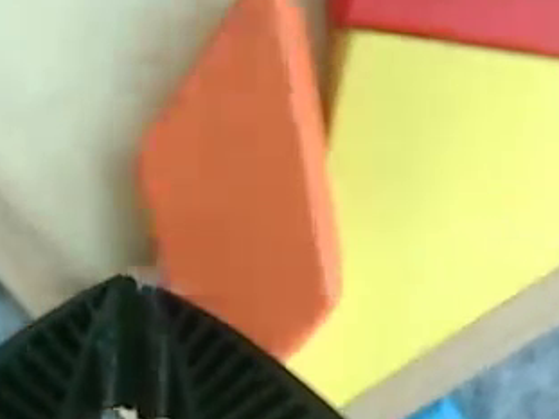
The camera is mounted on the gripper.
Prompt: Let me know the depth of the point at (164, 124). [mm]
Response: Estimated at 114 millimeters.

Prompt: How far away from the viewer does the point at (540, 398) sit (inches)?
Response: 5.8 inches from the camera.

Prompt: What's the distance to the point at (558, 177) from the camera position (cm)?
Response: Somewhere near 12.3 centimeters.

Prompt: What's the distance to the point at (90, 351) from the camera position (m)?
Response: Somewhere near 0.104 meters.

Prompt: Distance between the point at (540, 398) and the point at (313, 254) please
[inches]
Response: roughly 2.5 inches

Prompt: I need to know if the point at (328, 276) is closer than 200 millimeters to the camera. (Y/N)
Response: Y

